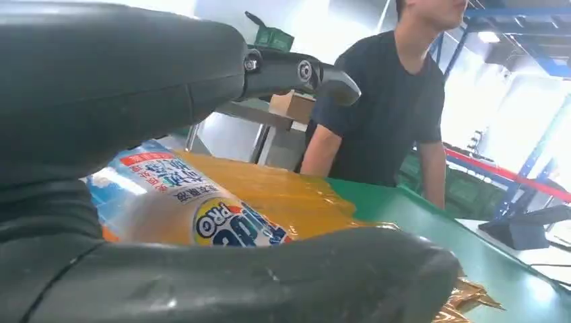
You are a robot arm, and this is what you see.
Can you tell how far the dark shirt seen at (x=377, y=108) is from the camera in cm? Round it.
About 43 centimetres.
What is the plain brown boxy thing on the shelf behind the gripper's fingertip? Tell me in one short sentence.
It looks like a cardboard box.
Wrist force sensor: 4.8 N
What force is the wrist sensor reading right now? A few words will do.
4.8 N
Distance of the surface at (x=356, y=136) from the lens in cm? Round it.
About 44 centimetres.
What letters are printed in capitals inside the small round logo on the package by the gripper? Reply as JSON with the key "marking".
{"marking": "PRO"}
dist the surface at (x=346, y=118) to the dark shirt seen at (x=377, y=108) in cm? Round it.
About 5 centimetres.
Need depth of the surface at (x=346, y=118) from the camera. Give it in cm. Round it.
About 43 centimetres.
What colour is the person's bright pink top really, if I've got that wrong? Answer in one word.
Black
